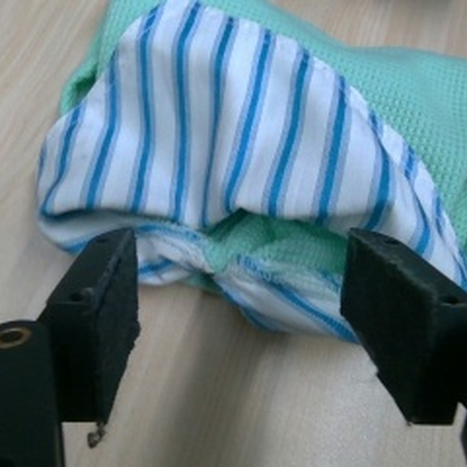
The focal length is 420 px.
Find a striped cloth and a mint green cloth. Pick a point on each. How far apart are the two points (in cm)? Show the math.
Striped cloth: at (222, 150), depth ≈ 12.8 cm
Mint green cloth: at (436, 94), depth ≈ 14.8 cm
Gap across the image ≈ 8.0 cm
Depth gap = 14.8 - 12.8 = 2.0 cm
Straight-line distance = √(gap across the image² + depth gap²) = √(8.0² + 2.0²) = 8.2 cm
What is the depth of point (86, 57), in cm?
18.0
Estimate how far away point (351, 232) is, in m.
0.094
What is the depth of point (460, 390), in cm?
7.3
